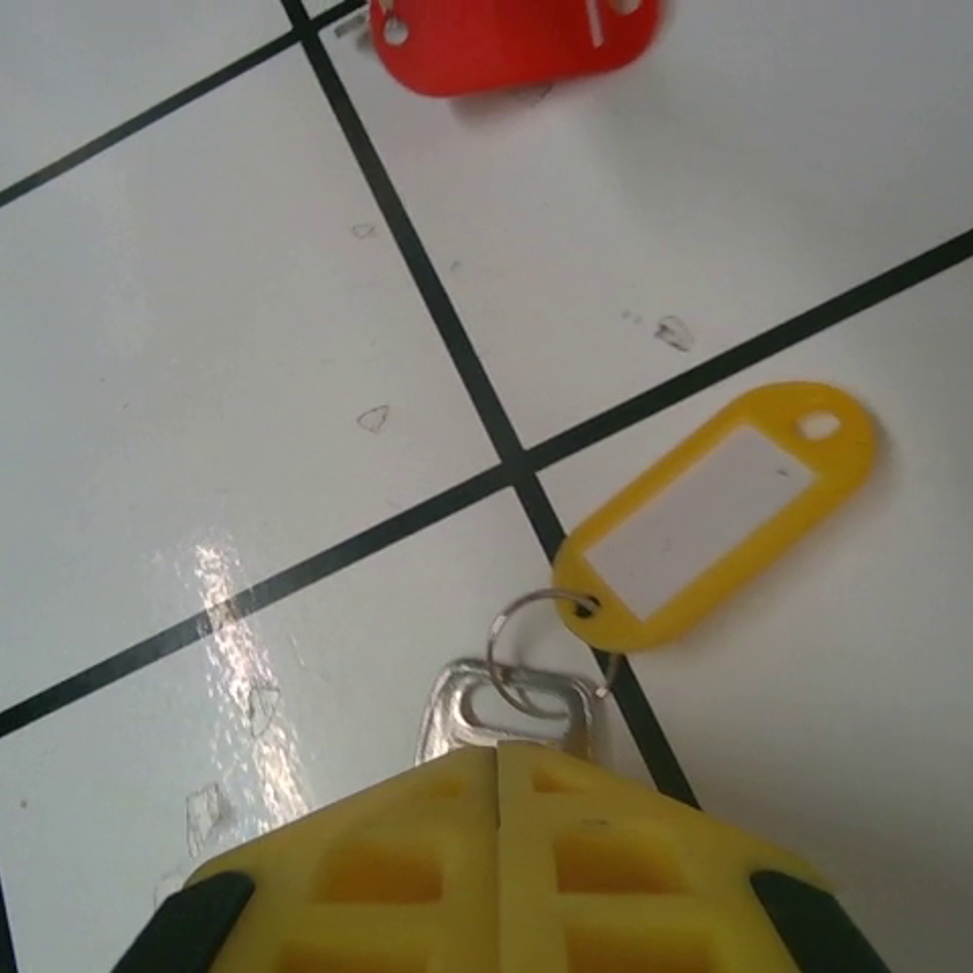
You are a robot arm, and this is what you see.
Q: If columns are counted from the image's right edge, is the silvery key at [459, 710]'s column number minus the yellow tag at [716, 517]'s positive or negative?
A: Positive
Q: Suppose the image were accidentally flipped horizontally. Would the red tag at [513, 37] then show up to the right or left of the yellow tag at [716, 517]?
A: Right
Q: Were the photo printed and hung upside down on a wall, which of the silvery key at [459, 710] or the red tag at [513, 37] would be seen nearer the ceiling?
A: The silvery key
